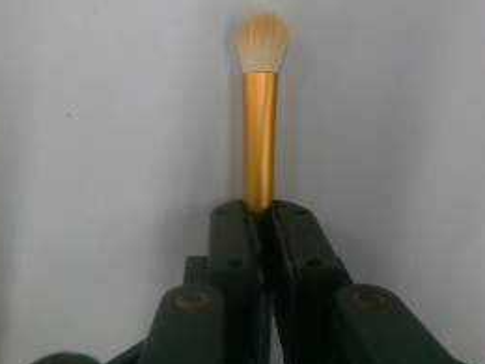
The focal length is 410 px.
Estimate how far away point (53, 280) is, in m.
0.105
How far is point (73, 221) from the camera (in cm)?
10.3
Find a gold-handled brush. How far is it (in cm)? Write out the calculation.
Pixel: (262, 36)
Opposite edges: (263, 14), (263, 215)
Apparent size = 215 - 14 = 201 px
True size ~ 4.2 cm
Distance from the camera = focal length * true size / apparent size = 410 * 4.2 / 201 = 8.6 cm
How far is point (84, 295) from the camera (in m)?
0.106
